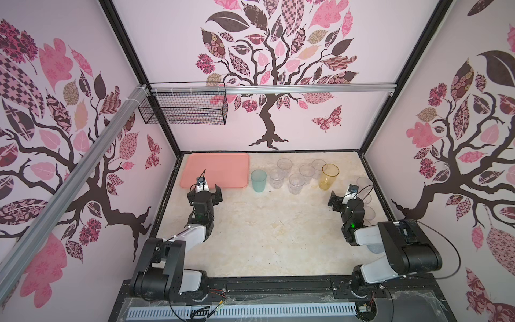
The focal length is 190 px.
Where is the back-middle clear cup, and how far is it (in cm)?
(307, 171), 108.3 cm
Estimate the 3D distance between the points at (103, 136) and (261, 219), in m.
0.70
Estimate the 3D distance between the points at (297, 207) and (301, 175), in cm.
16.4
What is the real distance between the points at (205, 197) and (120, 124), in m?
0.42
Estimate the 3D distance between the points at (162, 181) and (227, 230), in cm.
44.8
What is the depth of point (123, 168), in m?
0.79
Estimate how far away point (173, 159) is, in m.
1.24
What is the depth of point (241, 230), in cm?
91.3
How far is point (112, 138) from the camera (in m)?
0.68
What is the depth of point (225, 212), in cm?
97.8
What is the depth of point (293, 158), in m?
1.20
